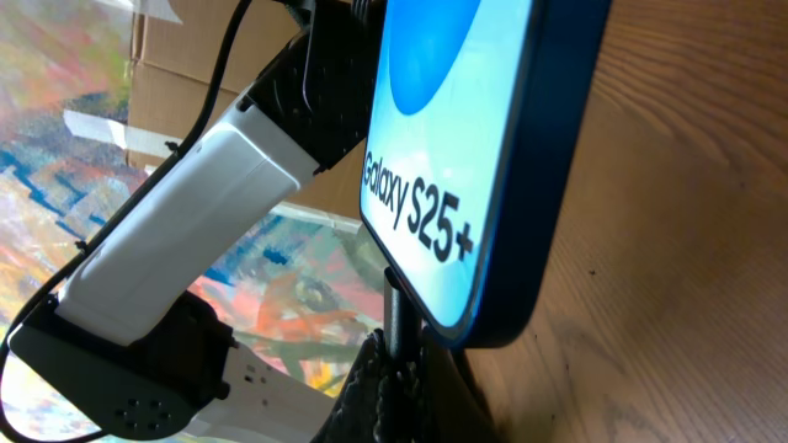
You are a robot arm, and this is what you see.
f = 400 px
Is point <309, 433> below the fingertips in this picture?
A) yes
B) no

A) yes

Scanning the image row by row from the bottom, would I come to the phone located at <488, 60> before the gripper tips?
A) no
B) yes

A) no

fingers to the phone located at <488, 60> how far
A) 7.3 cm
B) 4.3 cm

A) 7.3 cm

